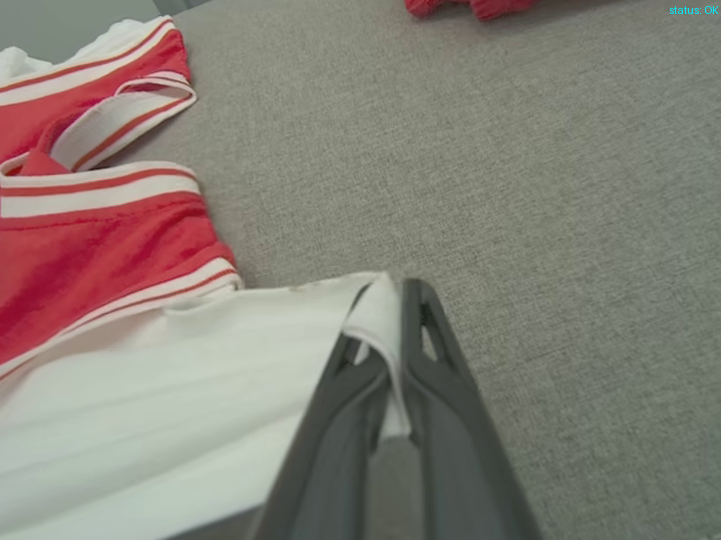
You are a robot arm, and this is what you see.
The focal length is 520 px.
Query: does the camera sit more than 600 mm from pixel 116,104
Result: no
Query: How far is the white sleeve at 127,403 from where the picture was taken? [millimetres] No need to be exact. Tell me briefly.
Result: Looks like 142 mm.
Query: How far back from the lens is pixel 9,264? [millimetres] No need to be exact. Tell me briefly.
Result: 186 mm from the camera.
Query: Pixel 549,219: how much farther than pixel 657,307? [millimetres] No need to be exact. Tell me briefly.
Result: Roughly 25 mm farther from the camera.
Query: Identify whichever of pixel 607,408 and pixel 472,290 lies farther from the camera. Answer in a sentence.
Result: Pixel 472,290 is further away.
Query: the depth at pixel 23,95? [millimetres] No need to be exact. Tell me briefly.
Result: Approximately 300 mm.
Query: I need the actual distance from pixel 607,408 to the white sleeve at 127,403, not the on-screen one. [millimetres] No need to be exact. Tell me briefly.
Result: ~127 mm
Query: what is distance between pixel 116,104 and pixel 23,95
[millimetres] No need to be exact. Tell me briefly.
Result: Best guess: 88 mm.
